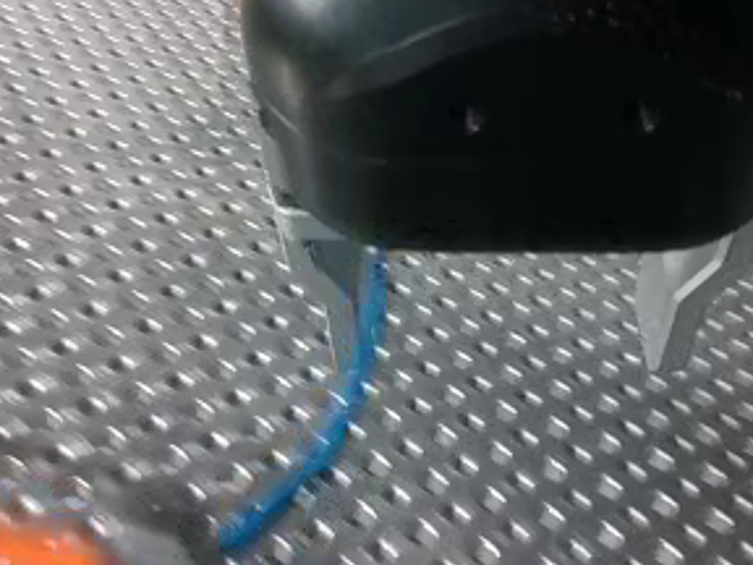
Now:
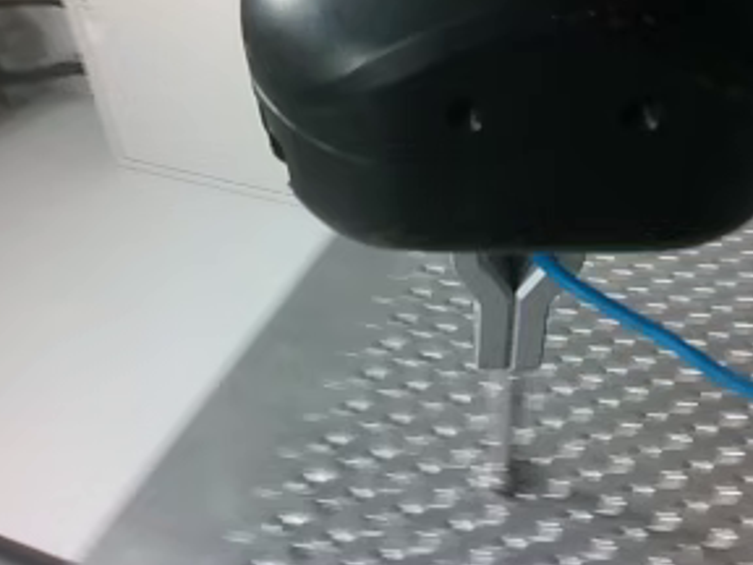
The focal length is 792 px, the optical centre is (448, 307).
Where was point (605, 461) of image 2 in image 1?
out of view
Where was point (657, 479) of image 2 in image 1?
out of view
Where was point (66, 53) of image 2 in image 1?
out of view
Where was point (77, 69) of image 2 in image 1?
out of view
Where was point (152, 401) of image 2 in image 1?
out of view
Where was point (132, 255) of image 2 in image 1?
out of view
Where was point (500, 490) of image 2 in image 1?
out of view
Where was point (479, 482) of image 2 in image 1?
out of view
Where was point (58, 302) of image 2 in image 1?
out of view
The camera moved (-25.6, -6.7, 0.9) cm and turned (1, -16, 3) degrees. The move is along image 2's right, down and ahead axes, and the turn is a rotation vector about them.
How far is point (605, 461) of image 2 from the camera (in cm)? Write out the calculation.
In image 1: out of view, so can't triangulate
Depth: about 32.0 cm
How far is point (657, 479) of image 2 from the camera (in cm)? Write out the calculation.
In image 1: out of view, so can't triangulate
Depth: about 31.4 cm
